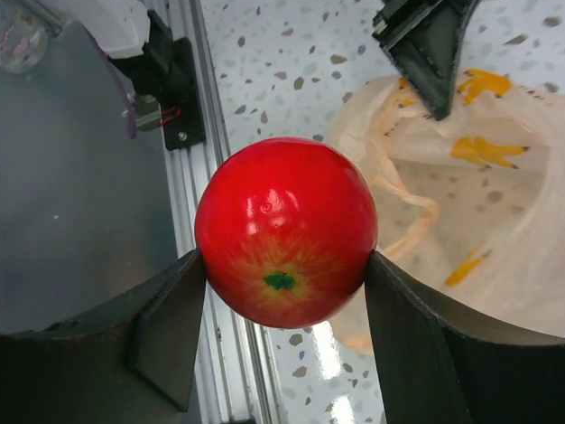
Distance to point [492, 87] exceeds distance to the red apple at [285, 232] by how much?
1. 139 mm
2. 78 mm
3. 24 mm
4. 44 mm
-> 1
What's the z-distance of point [402, 391] from the camera?
1. 48 mm
2. 24 mm
3. 192 mm
4. 96 mm
-> 4
Between point [4, 127] and the red apple at [285, 232], how far is it?
1. 1370 mm
2. 3574 mm
3. 2212 mm
4. 848 mm
-> 4
From where the camera stands, is point [520, 195] or point [14, 289] closer?
1. point [520, 195]
2. point [14, 289]
-> 1
How much further from the lens than point [194, 207] is point [4, 127]?
1. 175 mm
2. 112 mm
-> 1
